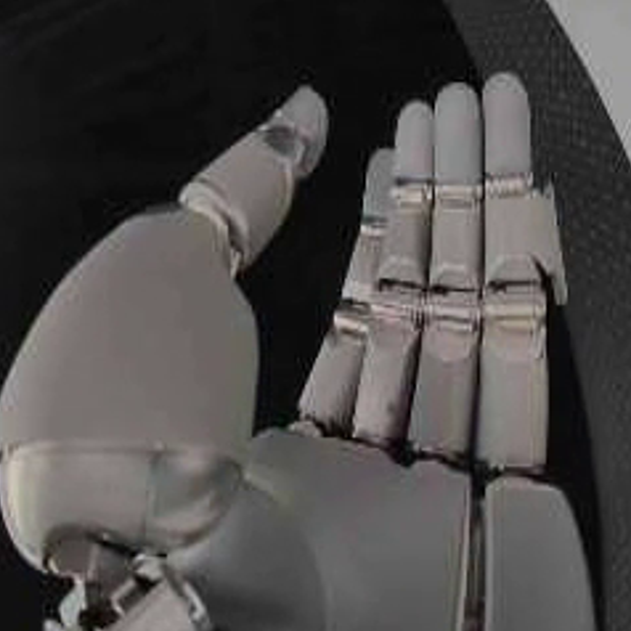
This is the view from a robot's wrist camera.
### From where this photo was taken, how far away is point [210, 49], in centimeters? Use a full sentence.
From the viewpoint of this photo, point [210, 49] is 84.2 centimeters away.

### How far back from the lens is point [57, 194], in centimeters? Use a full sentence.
Point [57, 194] sits 76.9 centimeters from the camera.

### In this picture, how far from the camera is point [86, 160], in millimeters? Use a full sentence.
The camera is separated from point [86, 160] by 788 millimeters.

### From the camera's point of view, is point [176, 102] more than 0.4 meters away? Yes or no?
yes

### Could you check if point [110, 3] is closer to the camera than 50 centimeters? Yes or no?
no

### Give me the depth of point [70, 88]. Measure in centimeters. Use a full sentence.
Relative to the camera, point [70, 88] sits at a depth of 87.0 centimeters.

